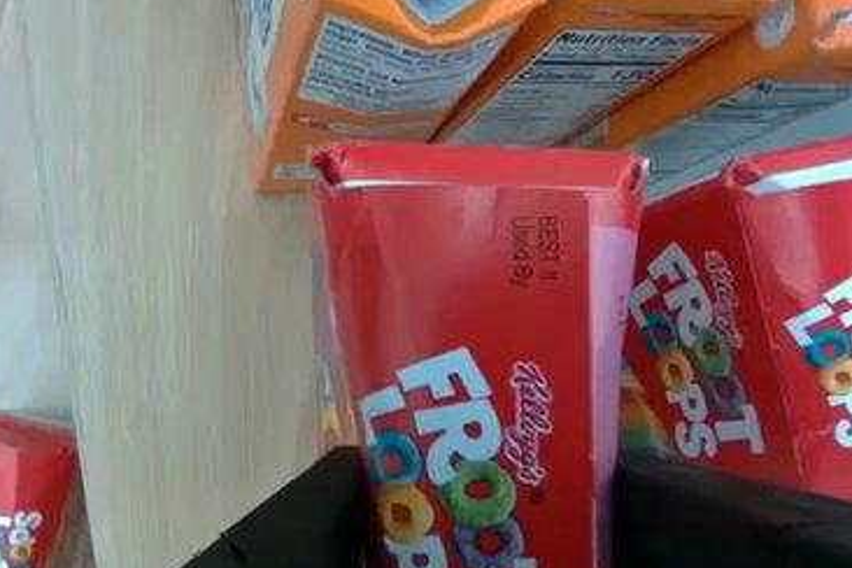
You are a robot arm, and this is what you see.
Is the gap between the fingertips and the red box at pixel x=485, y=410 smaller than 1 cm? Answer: no
